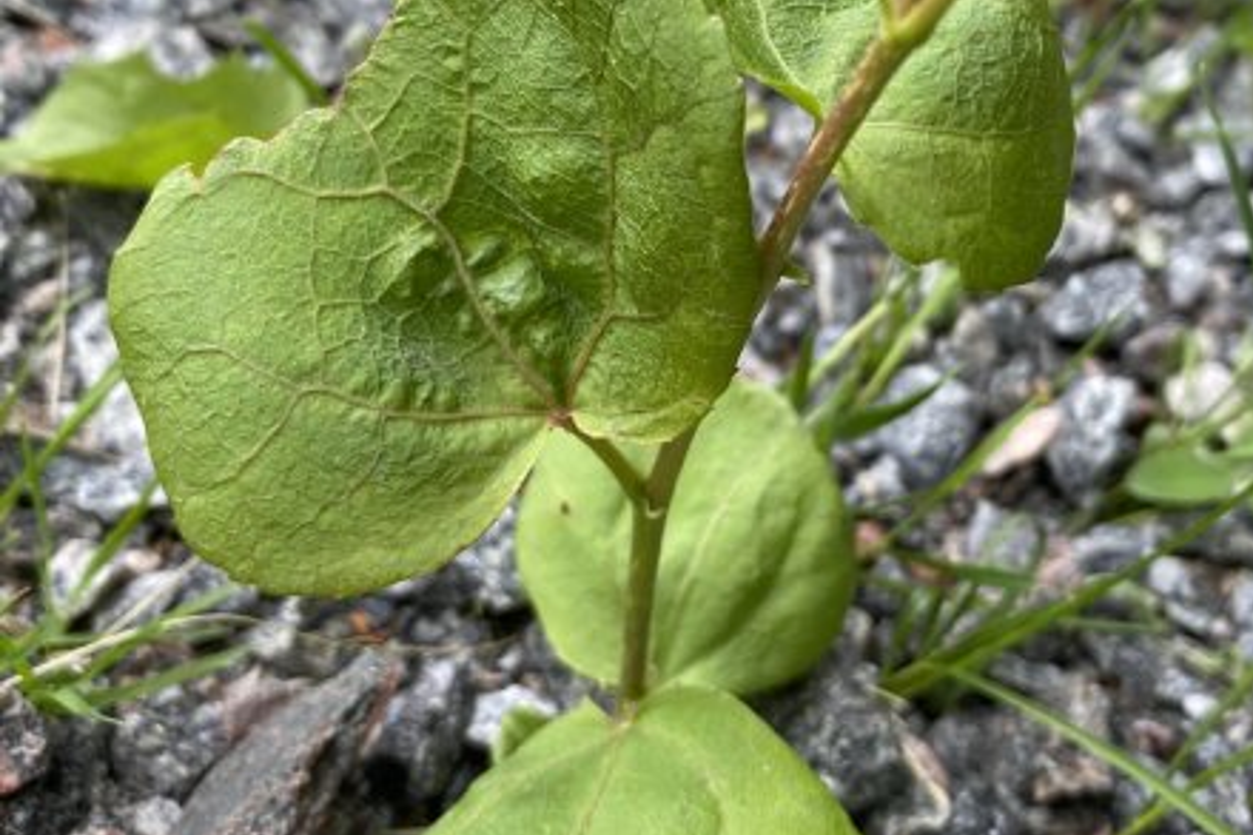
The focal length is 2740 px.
Query: What is the longest dimension of the green leaf near (448, 257)? Roughly is fine.
Result: 5 cm.
Query: Could you estimate how far the small stone near (252, 822) is from the camera? Roughly is fine.
Result: 20 cm.
Query: What distance is the green leaf near (448, 257) from the camera at? Roughly is fine.
Result: 17 cm.
